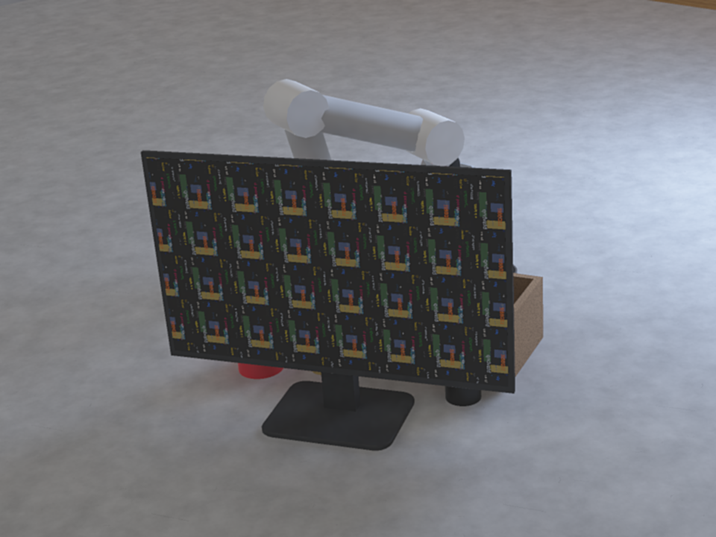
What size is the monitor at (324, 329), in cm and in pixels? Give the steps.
True span ~ 45.1 cm
Edge pixels: (318, 443), (333, 161)
Apparent span = sqrt((333 - 318)**2 + (443 - 161)**2) = 282 px
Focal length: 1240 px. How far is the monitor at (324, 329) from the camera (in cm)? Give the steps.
Distance = focal length * true span / apparent span = 1240 * 45.1 / 282 = 198.3 cm
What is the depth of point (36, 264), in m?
2.677
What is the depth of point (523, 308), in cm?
209.8
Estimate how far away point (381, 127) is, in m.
2.369
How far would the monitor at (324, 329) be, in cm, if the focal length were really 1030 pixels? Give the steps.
Distance = focal length * true span / apparent span = 1030 * 45.1 / 282 = 164.7 cm
